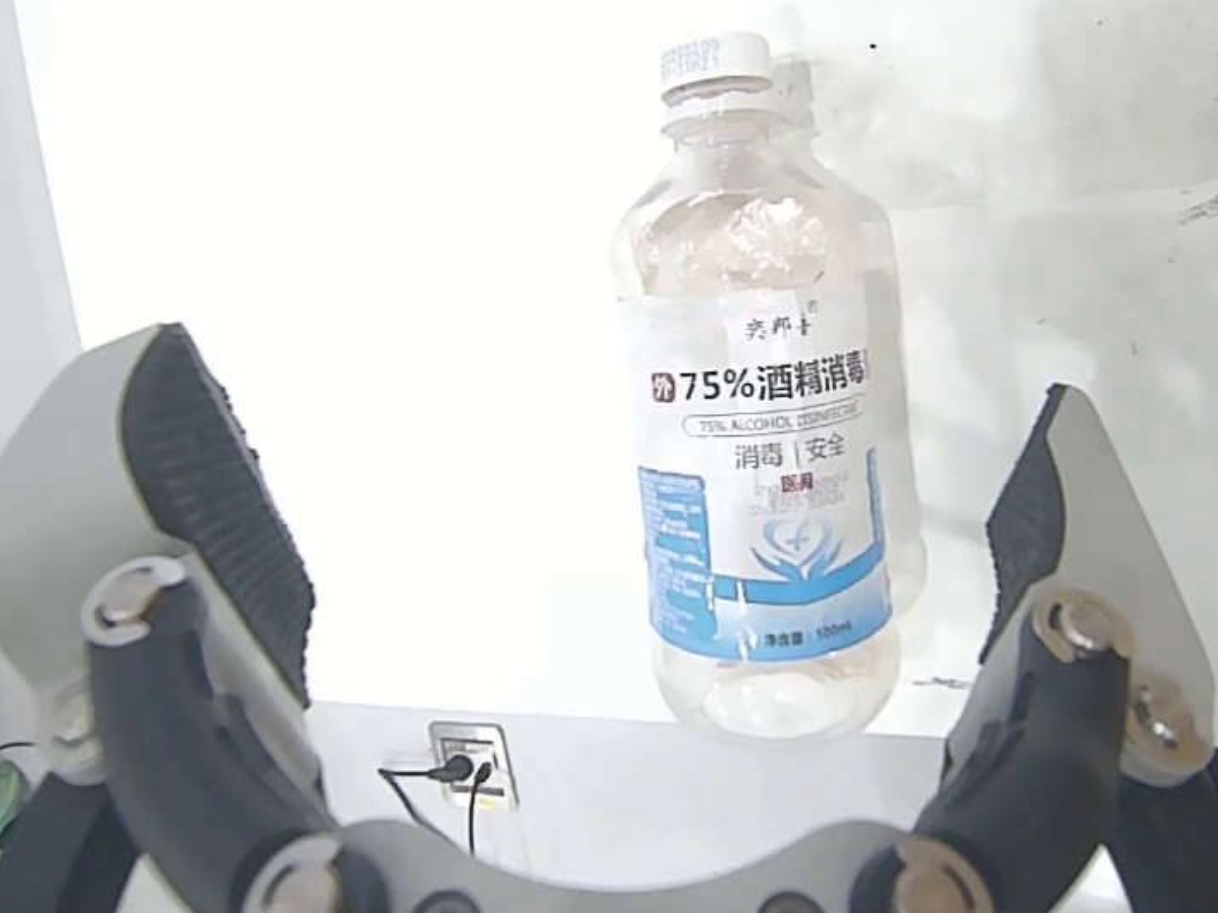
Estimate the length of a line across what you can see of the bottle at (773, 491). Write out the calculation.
Physical span: about 17.4 cm
Edge pixels: (729, 35), (798, 740)
Span in pixels = sqrt((798 - 729)^2 + (740 - 35)^2) = 708 px
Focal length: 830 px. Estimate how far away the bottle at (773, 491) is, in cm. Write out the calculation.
Depth = focal length * physical span / span in pixels = 830 * 17.4 / 708 = 20.4 cm
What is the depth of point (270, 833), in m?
0.066
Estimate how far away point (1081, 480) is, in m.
0.104
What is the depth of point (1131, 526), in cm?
9.9
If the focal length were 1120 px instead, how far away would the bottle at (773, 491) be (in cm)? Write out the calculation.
Depth = focal length * physical span / span in pixels = 1120 * 17.4 / 708 = 27.5 cm
